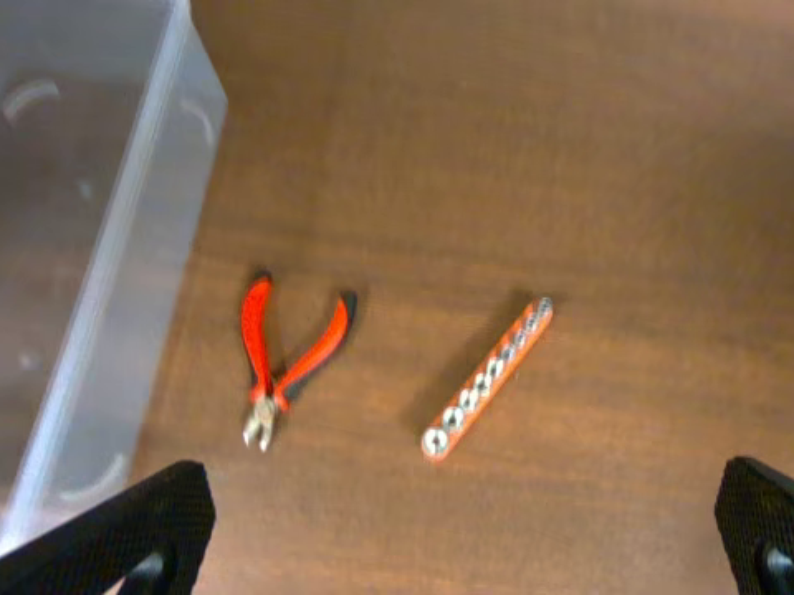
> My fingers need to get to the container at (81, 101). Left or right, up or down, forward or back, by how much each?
27.9 cm to the left, 3.2 cm up, 33.6 cm forward.
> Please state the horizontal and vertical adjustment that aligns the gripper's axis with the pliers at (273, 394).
11.8 cm to the left, 12.4 cm down.
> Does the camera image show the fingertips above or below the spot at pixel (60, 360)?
Below.
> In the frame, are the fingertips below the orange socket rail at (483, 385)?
Yes.
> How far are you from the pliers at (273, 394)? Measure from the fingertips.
26.1 cm.
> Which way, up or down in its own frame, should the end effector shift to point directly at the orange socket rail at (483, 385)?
Down.
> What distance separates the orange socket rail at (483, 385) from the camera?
32.9 cm.
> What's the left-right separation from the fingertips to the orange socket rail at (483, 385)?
1.0 cm to the right.
